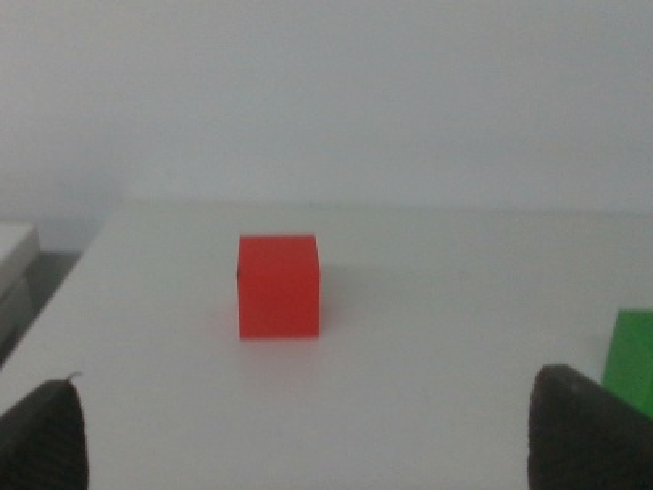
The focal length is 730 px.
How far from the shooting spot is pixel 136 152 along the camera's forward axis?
646mm

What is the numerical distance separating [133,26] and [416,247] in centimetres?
29.6

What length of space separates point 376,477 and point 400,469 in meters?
0.01

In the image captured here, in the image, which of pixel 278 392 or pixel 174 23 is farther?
pixel 174 23

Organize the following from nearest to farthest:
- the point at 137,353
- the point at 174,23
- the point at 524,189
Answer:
the point at 137,353, the point at 174,23, the point at 524,189

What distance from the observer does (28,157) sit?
0.65 meters

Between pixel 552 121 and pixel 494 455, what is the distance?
0.34 metres

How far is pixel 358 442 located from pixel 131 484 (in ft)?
0.39

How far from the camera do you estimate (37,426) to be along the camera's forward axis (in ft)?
0.32

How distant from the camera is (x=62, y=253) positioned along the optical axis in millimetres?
699

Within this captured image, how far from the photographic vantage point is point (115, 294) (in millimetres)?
519

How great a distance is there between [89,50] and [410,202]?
1.012ft

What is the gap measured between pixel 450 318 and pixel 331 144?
20.9cm

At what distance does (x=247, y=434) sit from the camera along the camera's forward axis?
39.3 cm

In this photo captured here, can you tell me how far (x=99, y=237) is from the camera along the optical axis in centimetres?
60.1

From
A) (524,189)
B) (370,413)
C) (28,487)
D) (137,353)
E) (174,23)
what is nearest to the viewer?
(28,487)

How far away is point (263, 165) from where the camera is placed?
0.65 metres

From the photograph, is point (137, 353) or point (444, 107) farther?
point (444, 107)

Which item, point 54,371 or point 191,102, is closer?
point 54,371

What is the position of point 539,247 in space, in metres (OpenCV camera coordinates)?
(0.173, 0.002, 0.608)

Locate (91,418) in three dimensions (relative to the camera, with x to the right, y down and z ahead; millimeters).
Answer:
(-131, 97, 402)

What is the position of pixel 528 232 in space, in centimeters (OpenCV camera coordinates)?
(17.0, -1.0, 63.1)

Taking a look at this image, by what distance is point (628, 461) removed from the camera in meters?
0.09
